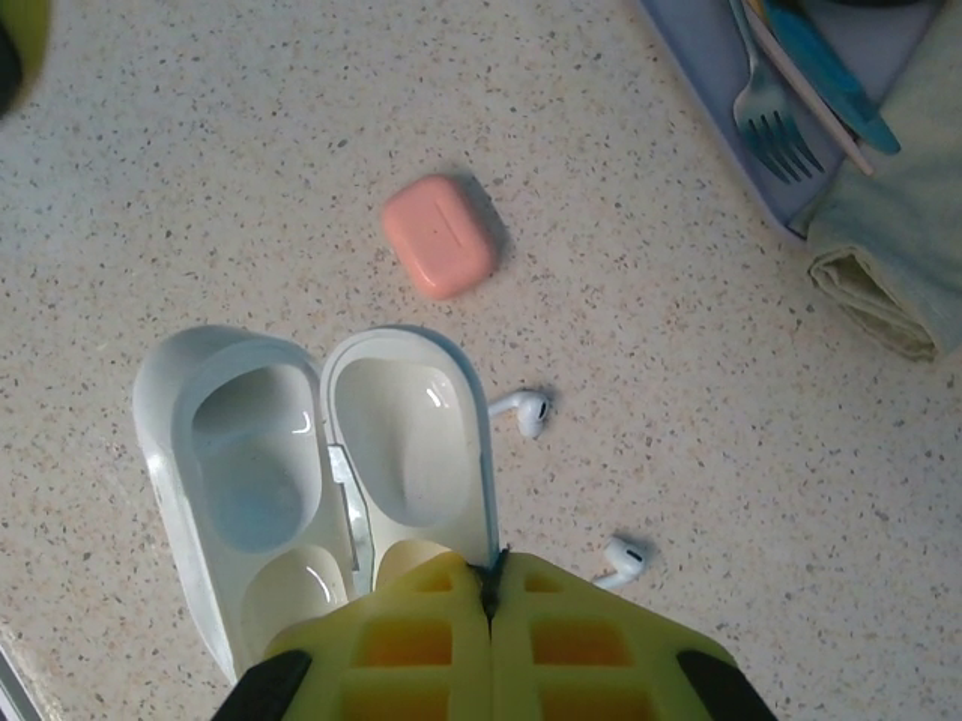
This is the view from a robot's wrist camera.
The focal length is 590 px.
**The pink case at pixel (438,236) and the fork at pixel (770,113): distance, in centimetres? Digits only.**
17.6

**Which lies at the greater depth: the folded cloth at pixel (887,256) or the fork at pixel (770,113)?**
fork

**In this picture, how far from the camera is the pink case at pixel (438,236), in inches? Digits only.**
11.2

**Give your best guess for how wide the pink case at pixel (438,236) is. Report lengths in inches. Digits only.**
1.6

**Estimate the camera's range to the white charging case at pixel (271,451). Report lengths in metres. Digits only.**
0.080

